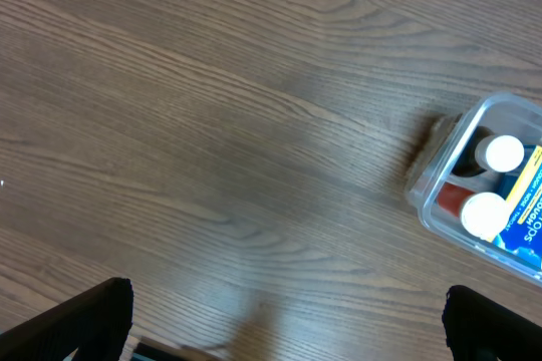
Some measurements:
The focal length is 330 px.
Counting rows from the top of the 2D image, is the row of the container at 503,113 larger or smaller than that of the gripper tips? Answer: Smaller.
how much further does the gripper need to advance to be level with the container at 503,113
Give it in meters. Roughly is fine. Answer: 0.22 m forward.
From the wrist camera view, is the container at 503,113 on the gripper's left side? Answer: no
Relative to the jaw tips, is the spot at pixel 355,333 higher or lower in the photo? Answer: Lower.
